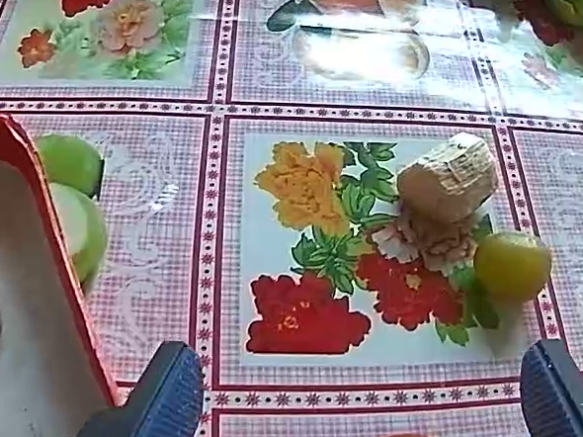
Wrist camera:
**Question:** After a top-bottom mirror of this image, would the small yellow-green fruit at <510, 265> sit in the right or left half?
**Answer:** right

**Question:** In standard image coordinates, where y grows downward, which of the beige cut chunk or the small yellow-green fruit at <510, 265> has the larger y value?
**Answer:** the small yellow-green fruit

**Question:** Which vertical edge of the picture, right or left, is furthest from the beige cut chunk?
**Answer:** left

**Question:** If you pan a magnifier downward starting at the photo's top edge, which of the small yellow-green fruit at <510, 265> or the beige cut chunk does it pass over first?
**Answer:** the beige cut chunk

